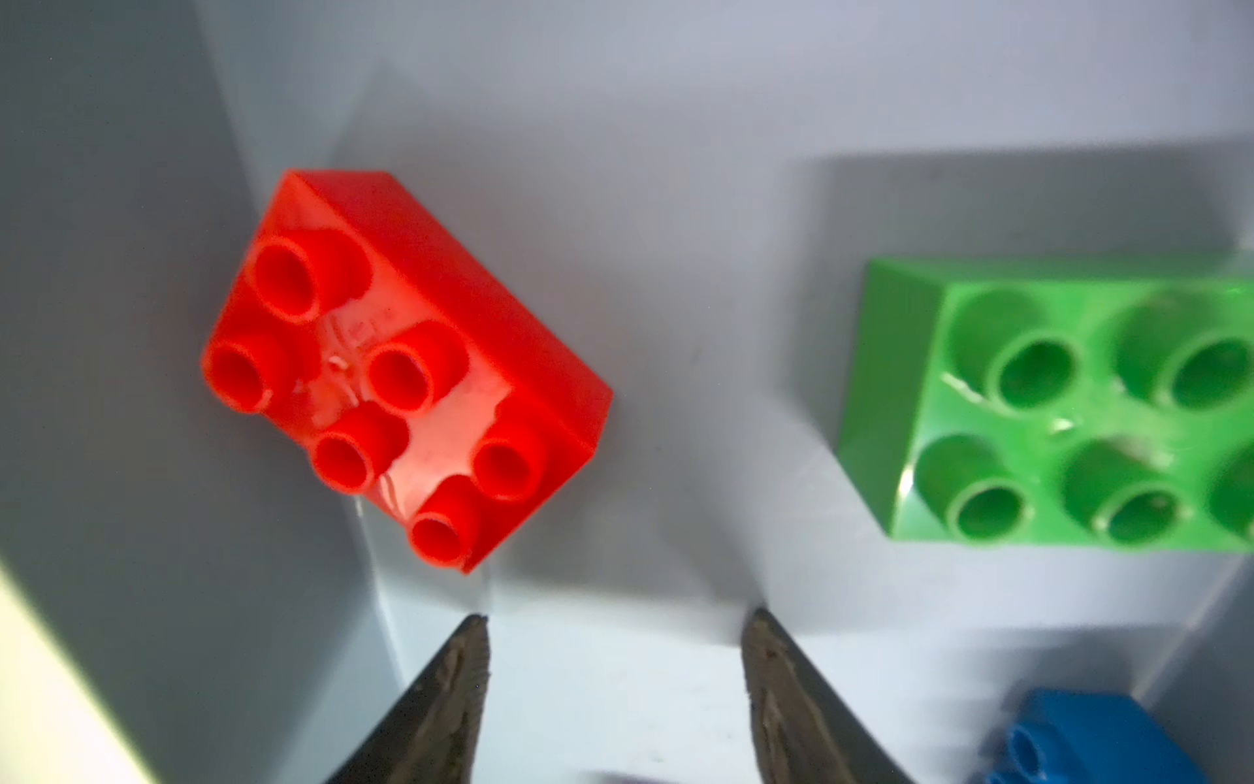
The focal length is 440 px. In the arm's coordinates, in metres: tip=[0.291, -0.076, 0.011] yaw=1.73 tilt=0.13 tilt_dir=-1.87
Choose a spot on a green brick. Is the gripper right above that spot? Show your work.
Green brick: at (1051, 401)
Going straight down, the gripper lands at: (622, 620)
Error right in the picture: about 0.049 m
Error up in the picture: about 0.064 m
Picture right, in the arm's axes = (cos(yaw), sin(yaw)) = (cos(1.73), sin(1.73)) = (-0.159, 0.987)
Picture up, in the arm's axes = (-sin(yaw), cos(yaw)) = (-0.987, -0.159)
Move = error right * picture right + error up * picture up = 0.049 * (-0.159, 0.987) + 0.064 * (-0.987, -0.159) = (-0.071, 0.038) m
Target = tip + move = (0.291, -0.076) + (-0.071, 0.038) = (0.220, -0.038) m
Distance to move = sqrt((-0.071)^2 + 0.038^2) = 0.081 m
Lined up (within 0.02 m)? 0.081 >= 0.02, so no
